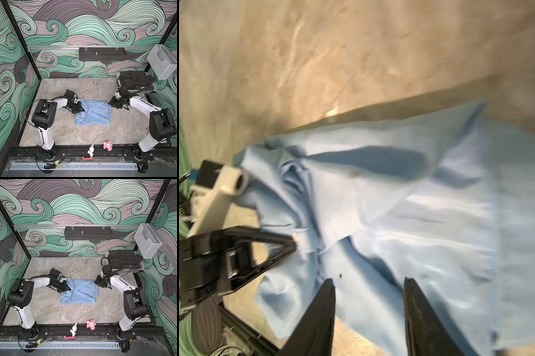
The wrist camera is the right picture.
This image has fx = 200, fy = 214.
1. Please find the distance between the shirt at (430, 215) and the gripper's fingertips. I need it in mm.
90
